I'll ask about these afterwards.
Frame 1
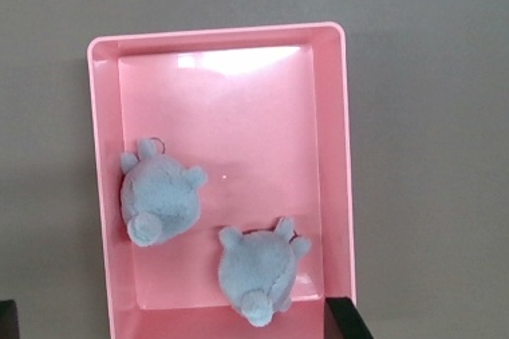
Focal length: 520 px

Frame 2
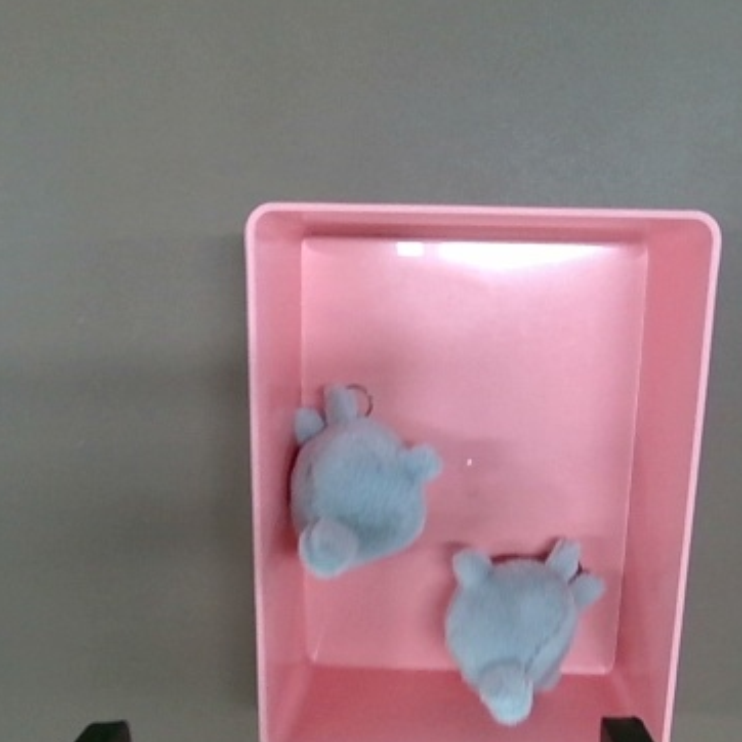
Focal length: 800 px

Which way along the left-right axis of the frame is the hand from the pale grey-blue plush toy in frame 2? Left.
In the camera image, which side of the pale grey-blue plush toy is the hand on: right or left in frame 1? Right.
